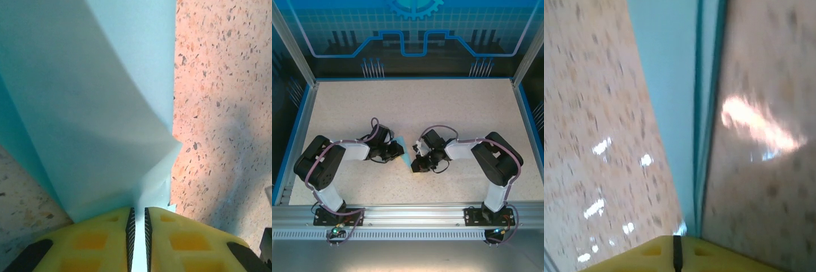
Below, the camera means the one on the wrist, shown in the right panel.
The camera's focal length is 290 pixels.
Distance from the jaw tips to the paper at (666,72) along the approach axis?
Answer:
0.010 metres more.
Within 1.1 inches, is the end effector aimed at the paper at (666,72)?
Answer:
nope
